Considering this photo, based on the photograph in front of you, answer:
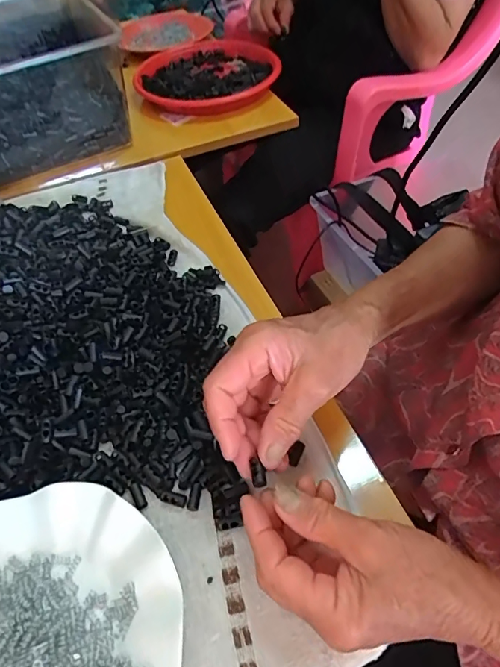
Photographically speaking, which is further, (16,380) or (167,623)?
(16,380)

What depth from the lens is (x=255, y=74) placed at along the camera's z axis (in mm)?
773

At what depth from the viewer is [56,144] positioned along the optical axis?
0.62 m

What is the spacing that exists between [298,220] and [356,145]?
0.548 ft

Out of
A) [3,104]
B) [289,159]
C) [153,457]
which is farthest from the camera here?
[289,159]

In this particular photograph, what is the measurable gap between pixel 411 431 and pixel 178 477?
0.691 ft

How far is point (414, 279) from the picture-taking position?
0.36 metres

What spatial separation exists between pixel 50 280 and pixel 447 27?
29.70 inches

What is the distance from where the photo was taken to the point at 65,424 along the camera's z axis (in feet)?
1.21

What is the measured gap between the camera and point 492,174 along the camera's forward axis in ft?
1.23

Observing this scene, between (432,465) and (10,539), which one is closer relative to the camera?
(10,539)

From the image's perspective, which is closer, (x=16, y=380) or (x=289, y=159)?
(x=16, y=380)

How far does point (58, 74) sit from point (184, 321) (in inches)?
18.01

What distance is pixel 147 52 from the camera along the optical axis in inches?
33.17

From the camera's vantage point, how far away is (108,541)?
315mm

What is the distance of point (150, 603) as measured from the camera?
28.9 centimetres

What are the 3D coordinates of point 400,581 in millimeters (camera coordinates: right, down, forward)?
(78, 128, 236)

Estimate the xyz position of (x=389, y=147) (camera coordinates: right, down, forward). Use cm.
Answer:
(27.7, -37.1, 91.1)

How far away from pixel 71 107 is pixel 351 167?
46.8 cm

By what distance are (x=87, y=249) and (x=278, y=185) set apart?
49.0 centimetres

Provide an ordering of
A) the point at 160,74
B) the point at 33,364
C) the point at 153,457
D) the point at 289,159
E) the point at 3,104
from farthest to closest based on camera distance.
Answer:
the point at 289,159 > the point at 160,74 > the point at 3,104 > the point at 33,364 > the point at 153,457

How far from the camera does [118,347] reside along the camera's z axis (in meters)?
0.41

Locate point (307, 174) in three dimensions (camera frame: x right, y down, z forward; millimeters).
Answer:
(112, -312, 901)
